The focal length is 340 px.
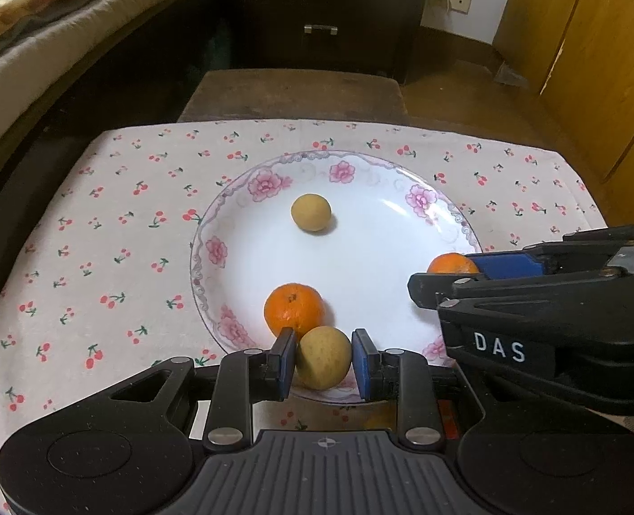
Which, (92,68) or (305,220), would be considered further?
(92,68)

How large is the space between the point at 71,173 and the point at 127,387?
1.006ft

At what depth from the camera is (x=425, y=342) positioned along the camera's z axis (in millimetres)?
191

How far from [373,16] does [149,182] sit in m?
0.831

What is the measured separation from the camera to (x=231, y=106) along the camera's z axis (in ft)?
1.195

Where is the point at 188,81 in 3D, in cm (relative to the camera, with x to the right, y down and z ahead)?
(-28.2, -38.2, 62.0)

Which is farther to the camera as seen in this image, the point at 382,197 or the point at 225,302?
the point at 382,197

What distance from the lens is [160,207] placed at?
25.4 cm

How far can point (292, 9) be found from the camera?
734 millimetres

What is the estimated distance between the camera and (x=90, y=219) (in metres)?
0.240

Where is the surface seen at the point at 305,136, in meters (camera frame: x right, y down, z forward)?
(-0.012, -0.117, 0.309)

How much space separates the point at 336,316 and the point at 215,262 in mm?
82

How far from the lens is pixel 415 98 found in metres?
0.905

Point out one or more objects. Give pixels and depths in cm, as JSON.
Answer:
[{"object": "small tan fruit", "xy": [311, 212], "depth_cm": 22.7}, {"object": "orange", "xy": [293, 308], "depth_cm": 17.5}]

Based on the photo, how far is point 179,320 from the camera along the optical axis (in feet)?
0.657

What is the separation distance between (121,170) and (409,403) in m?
0.317

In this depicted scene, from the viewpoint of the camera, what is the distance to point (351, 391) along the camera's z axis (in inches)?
5.93

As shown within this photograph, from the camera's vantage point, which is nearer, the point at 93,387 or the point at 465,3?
the point at 93,387
